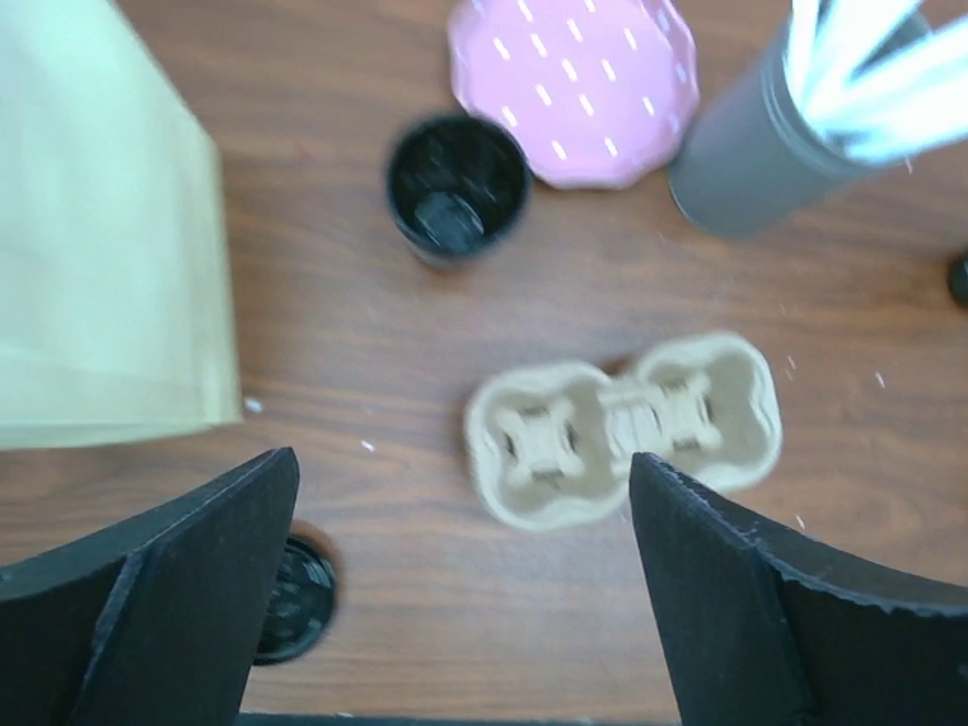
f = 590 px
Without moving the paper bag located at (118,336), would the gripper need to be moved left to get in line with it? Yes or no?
Yes

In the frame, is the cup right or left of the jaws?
Left

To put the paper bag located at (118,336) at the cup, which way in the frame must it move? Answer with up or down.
Up

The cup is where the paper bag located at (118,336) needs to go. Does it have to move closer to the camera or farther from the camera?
Farther

